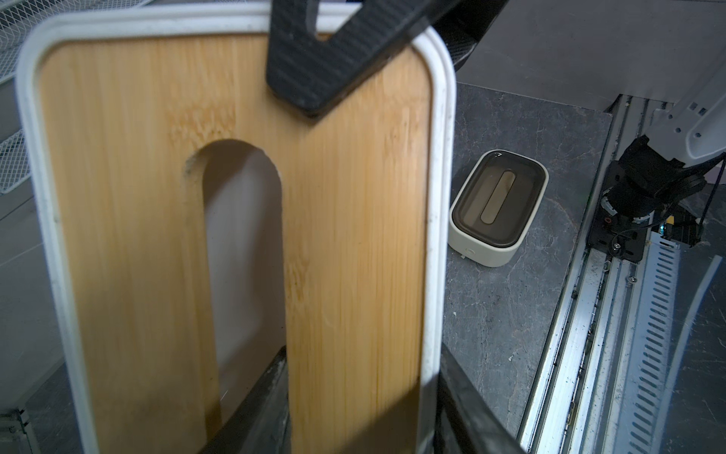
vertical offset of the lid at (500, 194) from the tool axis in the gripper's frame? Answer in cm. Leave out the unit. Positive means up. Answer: -7.8
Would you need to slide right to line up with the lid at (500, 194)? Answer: Yep
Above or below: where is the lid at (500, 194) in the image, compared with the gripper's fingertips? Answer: Above
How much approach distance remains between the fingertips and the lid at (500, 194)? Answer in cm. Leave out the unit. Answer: 34.7
